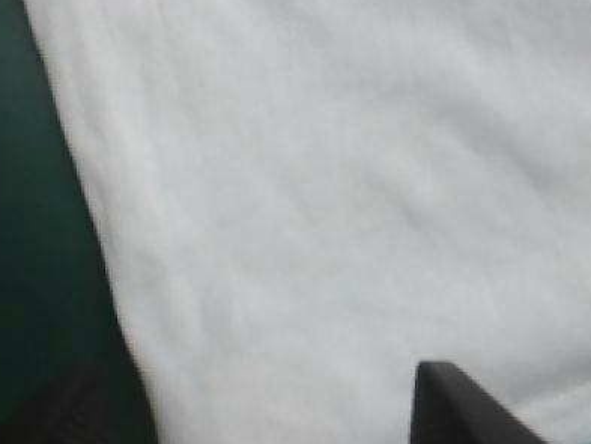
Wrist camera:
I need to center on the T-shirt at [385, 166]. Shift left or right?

With respect to the fingers, the T-shirt at [385, 166] is located on the right.

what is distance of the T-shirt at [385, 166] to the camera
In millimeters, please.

Seen from the camera, the T-shirt at [385, 166] lies at a depth of 192 millimeters.

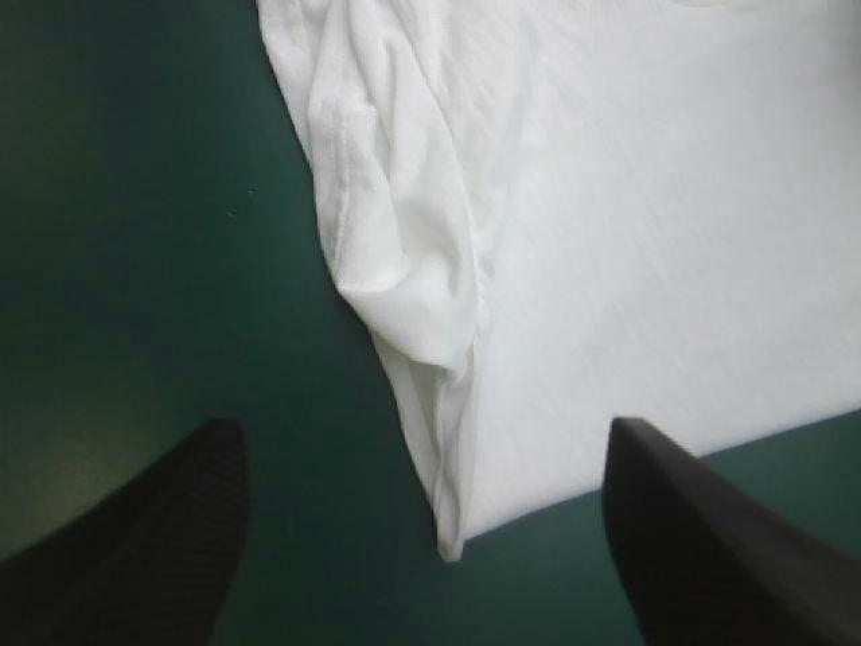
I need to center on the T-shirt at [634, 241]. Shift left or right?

With respect to the fingers, the T-shirt at [634, 241] is located on the right.

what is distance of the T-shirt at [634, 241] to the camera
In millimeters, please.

Seen from the camera, the T-shirt at [634, 241] lies at a depth of 309 millimeters.

